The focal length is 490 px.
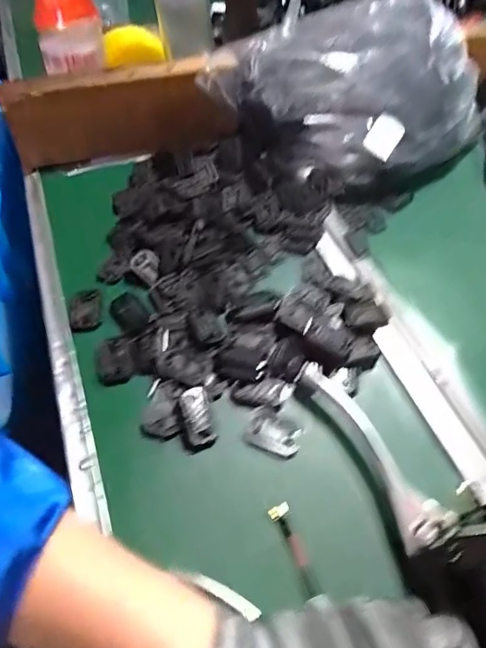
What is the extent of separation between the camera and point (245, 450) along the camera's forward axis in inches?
14.27

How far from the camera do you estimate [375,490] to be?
345 mm

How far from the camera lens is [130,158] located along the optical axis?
0.555 metres

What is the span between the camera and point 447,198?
20.48 inches

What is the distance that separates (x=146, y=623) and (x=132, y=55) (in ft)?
1.913

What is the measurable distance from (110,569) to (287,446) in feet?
0.505

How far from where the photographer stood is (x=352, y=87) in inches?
19.68

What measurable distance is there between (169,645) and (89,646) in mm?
38

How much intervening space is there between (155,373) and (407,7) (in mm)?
498

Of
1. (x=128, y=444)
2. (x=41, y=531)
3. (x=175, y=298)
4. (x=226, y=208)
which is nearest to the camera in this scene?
(x=41, y=531)

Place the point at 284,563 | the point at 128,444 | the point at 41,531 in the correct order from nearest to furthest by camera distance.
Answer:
the point at 41,531, the point at 284,563, the point at 128,444

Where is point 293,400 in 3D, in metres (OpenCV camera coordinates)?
(0.040, 0.059, 0.385)

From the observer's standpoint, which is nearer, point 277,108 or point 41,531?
point 41,531

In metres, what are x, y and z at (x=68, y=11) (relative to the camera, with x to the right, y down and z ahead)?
(-0.175, -0.314, 0.477)

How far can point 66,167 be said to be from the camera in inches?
21.77

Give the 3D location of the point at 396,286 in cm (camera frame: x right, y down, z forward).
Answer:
(14.5, -3.6, 46.6)

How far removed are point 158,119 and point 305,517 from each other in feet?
1.439

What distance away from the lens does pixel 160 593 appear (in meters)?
0.248

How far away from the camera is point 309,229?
0.492m

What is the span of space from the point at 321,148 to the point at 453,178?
0.174 meters

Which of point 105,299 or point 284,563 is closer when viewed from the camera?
point 284,563

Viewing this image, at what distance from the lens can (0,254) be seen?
508mm

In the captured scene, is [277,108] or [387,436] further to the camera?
[277,108]
